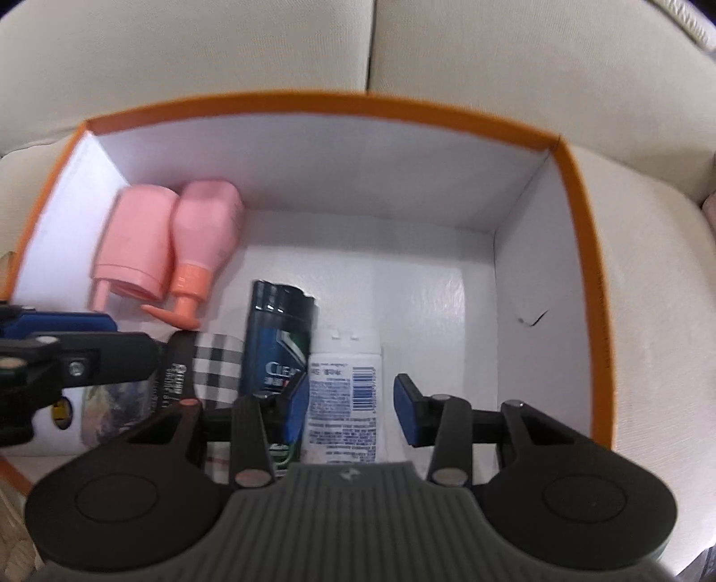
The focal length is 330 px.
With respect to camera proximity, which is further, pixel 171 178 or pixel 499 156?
pixel 171 178

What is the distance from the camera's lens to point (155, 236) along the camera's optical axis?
0.606 feet

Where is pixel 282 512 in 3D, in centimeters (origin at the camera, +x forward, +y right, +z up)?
(4.6, -1.1, -3.5)

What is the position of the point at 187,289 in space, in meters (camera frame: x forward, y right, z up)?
(0.190, -0.099, 0.006)

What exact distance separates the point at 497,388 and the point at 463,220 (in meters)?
0.123

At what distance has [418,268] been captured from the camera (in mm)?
232

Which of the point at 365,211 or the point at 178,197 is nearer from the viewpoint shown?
the point at 178,197

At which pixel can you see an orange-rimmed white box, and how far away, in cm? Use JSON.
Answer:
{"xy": [581, 188], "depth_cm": 12.2}

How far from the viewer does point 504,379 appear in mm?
194

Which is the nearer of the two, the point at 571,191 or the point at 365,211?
the point at 571,191

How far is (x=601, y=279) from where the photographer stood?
4.24 inches

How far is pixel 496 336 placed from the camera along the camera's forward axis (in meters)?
0.214

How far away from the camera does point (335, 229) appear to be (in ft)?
0.793

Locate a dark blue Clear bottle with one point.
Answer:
(278,340)

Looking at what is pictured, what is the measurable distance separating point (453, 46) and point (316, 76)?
0.532 ft

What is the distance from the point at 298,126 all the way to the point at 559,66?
1.141 feet

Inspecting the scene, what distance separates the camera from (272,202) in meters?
0.235

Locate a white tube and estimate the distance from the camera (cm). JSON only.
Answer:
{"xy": [344, 384], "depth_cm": 19.4}

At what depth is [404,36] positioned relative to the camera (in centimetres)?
27.9

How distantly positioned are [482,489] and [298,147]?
18.9 centimetres
